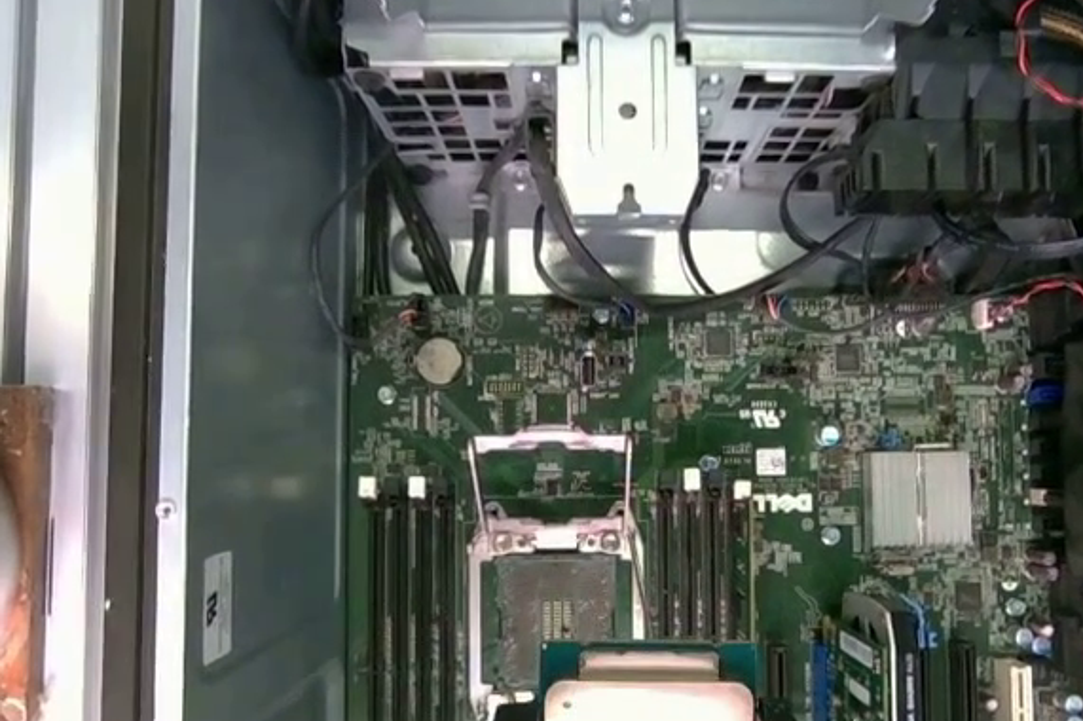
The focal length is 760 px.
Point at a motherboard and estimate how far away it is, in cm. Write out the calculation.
Position in the image: (789, 473)
Edges: (348, 559), (1049, 559)
Size in the image = 1049 - 348 = 701 px
Physical size ≈ 30.5 cm
Depth = focal length · physical size / size in the image = 760 · 30.5 / 701 = 33.1 cm
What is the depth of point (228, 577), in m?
0.222
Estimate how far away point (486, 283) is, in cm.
34.9
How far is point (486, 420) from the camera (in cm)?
33.1
